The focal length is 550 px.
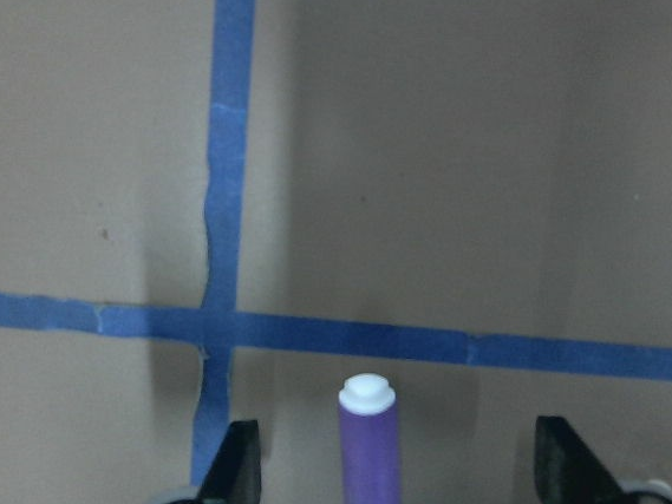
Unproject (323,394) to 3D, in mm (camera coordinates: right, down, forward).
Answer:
(-4, 41, 157)

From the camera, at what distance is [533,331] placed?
0.15m

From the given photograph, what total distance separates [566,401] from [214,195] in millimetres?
115

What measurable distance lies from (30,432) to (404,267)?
0.12 metres

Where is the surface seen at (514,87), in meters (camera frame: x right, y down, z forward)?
(0.046, -0.043, 0.141)

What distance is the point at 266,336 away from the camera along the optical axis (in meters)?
0.15

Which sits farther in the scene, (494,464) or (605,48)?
(494,464)

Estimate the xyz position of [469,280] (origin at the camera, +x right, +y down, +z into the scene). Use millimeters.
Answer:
(37, 8, 150)

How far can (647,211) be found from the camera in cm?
14.7

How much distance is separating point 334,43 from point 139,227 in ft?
0.23

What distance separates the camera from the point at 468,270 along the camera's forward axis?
0.492 ft

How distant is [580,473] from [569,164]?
3.03 inches

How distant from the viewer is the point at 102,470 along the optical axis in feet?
0.53

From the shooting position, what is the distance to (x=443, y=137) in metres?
0.14

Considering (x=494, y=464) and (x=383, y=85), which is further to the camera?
(x=494, y=464)

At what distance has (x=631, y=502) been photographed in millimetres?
106

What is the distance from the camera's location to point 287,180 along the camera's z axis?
14.5cm

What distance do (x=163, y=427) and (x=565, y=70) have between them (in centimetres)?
14.7

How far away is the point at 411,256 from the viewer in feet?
0.49

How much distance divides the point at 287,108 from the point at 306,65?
12 millimetres
